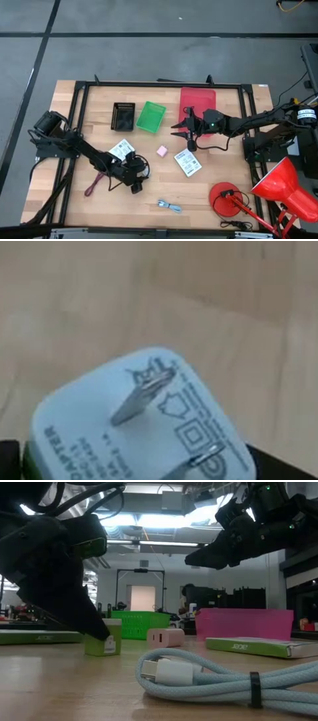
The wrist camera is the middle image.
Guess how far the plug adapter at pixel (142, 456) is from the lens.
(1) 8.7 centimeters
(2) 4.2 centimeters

1

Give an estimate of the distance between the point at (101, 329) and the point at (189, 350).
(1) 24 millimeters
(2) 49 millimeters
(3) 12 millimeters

1

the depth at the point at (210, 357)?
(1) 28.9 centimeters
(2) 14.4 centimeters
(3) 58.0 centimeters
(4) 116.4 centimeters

2

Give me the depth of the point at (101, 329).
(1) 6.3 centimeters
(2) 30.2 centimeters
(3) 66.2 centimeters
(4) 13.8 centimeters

4

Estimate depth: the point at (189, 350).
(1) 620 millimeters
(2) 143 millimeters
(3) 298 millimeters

2

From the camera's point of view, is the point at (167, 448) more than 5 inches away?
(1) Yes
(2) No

2

